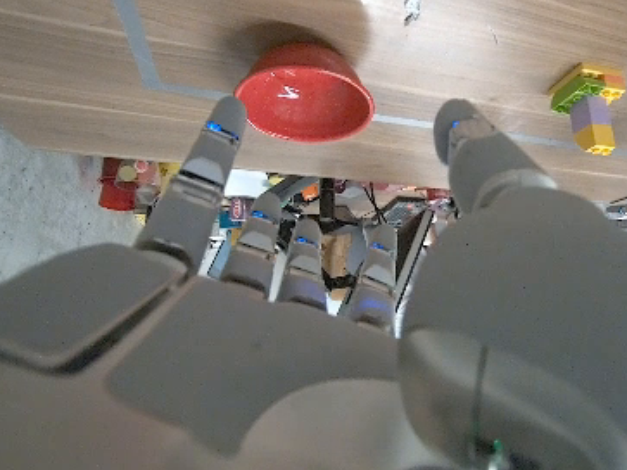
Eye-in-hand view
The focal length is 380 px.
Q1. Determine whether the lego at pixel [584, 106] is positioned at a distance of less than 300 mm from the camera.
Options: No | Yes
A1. No

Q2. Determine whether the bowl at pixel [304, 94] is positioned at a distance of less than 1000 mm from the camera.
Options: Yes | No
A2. Yes

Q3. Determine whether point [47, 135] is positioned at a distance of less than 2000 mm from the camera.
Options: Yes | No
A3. Yes

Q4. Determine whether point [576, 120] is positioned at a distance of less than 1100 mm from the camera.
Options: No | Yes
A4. Yes

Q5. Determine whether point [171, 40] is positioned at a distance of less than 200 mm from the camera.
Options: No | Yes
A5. No

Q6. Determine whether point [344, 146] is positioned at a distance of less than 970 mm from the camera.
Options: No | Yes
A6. Yes

